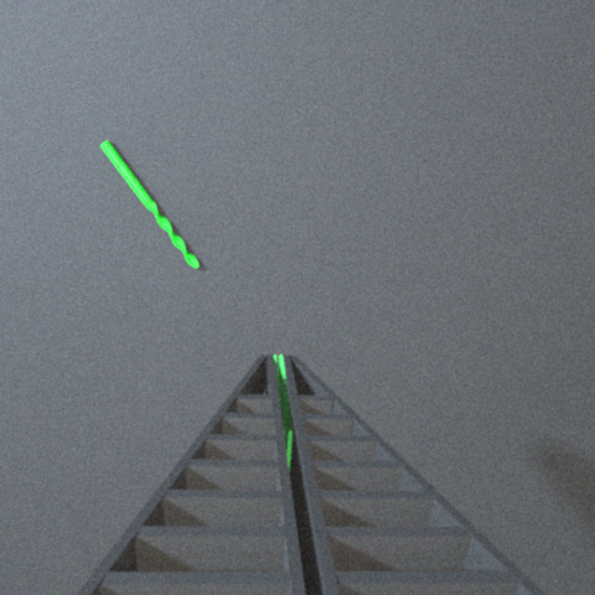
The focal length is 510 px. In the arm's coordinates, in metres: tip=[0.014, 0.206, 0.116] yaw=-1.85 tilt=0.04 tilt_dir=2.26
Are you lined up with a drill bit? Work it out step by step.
Drill bit: pixel (145, 198)
Going straight down, the gripper lands at: (269, 229)
Offset right in the picture ≈ -0.059 m
Offset up in the picture ≈ 0.013 m
Picture right, in the arm's axes = (cos(yaw), sin(yaw)) = (cos(-1.85), sin(-1.85)) = (-0.276, -0.961)
Picture up, in the arm's axes = (-sin(yaw), cos(yaw)) = (0.961, -0.276)
Move = offset right × picture right + offset up × picture up = -0.059 × (-0.276, -0.961) + 0.013 × (0.961, -0.276) = (0.029, 0.053) m
Goal = tip + move = (0.014, 0.206) + (0.029, 0.053) = (0.043, 0.259) m
Length of the move = √(0.029² + 0.053²) = 0.060 m
Lined up (within 0.02 m)? 0.060 ≥ 0.02, so no
